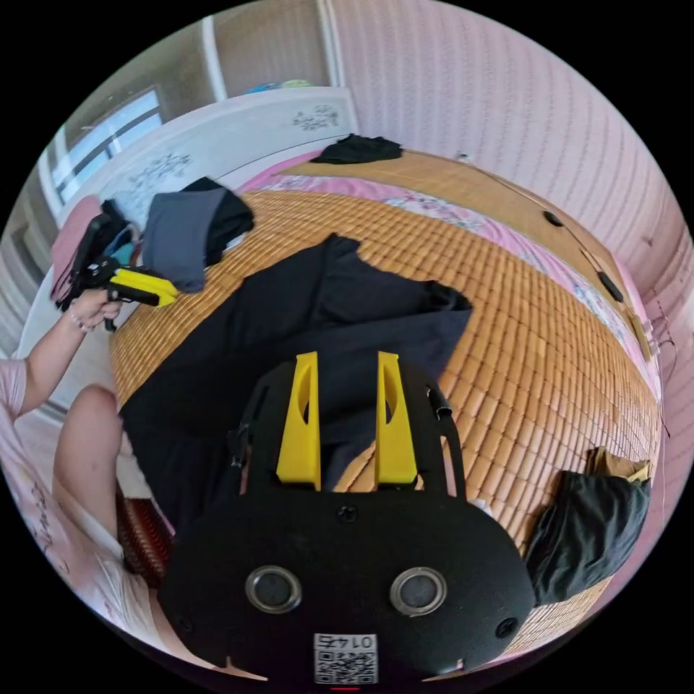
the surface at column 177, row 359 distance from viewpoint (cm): 26.6
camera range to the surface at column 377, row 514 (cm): 4.3
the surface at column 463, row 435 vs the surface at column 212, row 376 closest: surface at column 463, row 435
